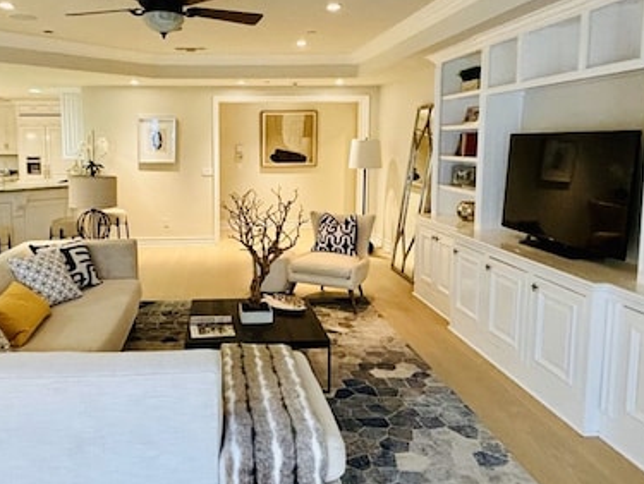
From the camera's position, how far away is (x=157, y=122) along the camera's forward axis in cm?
728

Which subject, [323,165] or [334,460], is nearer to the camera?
[334,460]

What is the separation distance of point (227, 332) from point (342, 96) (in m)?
5.42

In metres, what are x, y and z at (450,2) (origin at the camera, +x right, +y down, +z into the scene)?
(1.01, -1.93, 4.21)

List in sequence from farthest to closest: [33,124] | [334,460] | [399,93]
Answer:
[33,124]
[399,93]
[334,460]

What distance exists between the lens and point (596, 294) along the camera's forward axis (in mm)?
3072

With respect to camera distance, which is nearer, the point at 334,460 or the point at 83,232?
the point at 334,460

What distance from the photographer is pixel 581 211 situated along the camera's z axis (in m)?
3.57

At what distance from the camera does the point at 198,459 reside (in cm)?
191

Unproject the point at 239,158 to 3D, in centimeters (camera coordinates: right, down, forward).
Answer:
(-147, -147, 885)

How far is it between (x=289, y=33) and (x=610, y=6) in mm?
3000

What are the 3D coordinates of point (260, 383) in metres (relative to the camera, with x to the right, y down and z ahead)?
(-0.28, 0.60, 2.28)

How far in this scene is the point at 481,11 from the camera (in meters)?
3.85

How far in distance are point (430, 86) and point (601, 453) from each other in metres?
4.34

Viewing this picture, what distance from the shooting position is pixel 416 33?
491 centimetres

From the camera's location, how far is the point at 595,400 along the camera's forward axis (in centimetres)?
316

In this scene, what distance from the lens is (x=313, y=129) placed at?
352 inches

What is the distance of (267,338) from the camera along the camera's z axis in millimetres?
3191

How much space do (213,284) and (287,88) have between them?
3.43 meters

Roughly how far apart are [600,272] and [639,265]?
22cm

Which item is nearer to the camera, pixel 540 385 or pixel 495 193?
pixel 540 385

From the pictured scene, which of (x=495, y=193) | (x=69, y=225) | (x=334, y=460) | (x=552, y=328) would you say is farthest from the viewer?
(x=69, y=225)

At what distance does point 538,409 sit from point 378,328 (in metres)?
1.46
